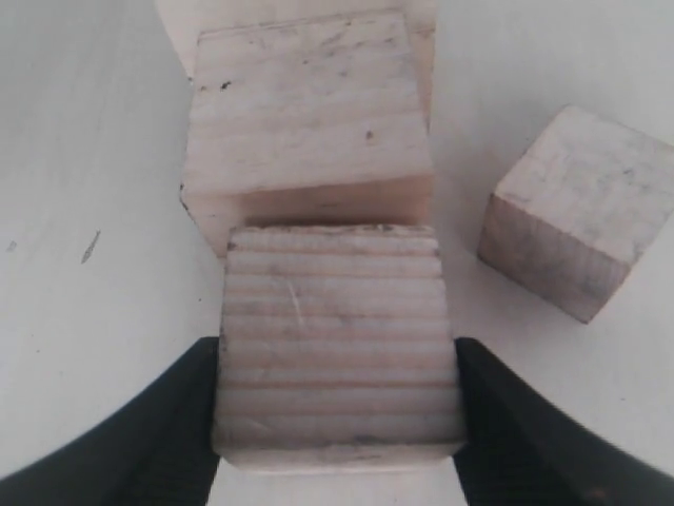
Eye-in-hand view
Roughly how far is the spot at pixel (379, 195) from the spot at pixel (601, 56) in the actual scene? -> Approx. 0.14m
how far away is the spot at pixel (205, 400) from the camera in this shot -> Approx. 0.10m
Find the depth of the spot at pixel (632, 484). -> Approx. 0.07m
Could you estimate how far the spot at pixel (601, 56) is from the camera? -> Approx. 0.20m
Which is nearer in depth, the spot at pixel (165, 335) or the spot at pixel (379, 195)? -> The spot at pixel (379, 195)
distance camera the spot at pixel (647, 434) -> Approx. 0.14m
Find the depth of the spot at pixel (374, 420). -> Approx. 0.10m
